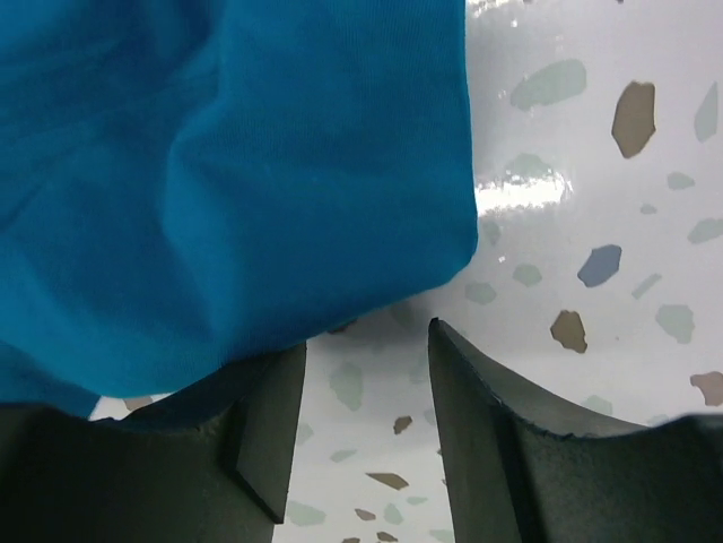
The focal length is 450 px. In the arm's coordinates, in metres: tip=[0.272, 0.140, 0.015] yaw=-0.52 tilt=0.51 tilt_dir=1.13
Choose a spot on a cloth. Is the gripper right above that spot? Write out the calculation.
Cloth: pixel (234, 178)
Where the gripper would land: (367, 322)
Offset right in the image: about -0.034 m
Offset up in the image: about 0.053 m
Image right, in the arm's axes = (cos(yaw), sin(yaw)) = (cos(-0.52), sin(-0.52)) = (0.868, -0.497)
Image up, in the arm's axes = (-sin(yaw), cos(yaw)) = (0.497, 0.868)
Move = offset right * image right + offset up * image up = -0.034 * (0.868, -0.497) + 0.053 * (0.497, 0.868) = (-0.003, 0.063) m
New position = tip + move = (0.272, 0.140) + (-0.003, 0.063) = (0.269, 0.203) m
Distance to move = sqrt((-0.003)^2 + 0.063^2) = 0.063 m
Lined up (within 0.02 m)? 0.063 >= 0.02, so no
